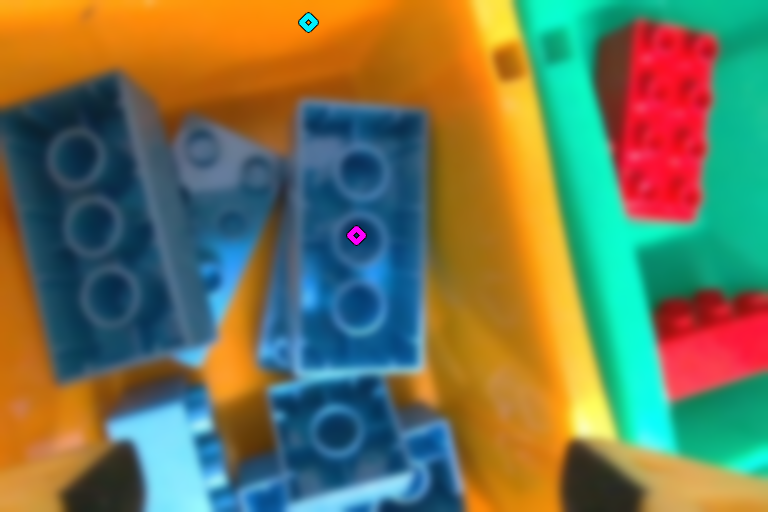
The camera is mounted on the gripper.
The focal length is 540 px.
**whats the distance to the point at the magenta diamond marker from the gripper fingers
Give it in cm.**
6

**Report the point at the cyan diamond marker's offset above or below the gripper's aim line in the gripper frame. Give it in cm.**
up: 7

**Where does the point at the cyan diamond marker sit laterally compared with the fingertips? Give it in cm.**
left: 1

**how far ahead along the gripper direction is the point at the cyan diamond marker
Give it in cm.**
6

